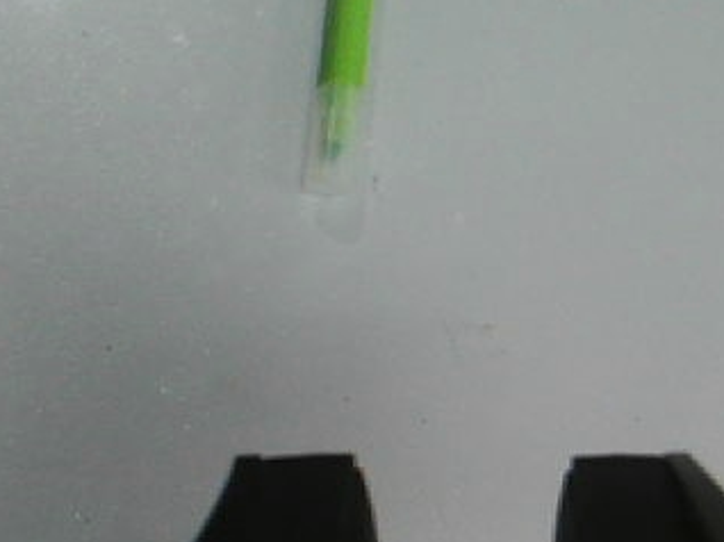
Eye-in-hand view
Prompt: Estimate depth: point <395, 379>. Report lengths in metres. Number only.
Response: 0.355

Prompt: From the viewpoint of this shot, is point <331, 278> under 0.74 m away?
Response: yep

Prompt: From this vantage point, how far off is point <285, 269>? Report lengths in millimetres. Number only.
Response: 363

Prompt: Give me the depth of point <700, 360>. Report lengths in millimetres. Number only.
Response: 364

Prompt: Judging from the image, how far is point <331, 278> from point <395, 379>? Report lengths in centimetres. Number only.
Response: 3.8

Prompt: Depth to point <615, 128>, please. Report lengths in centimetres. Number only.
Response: 38.6

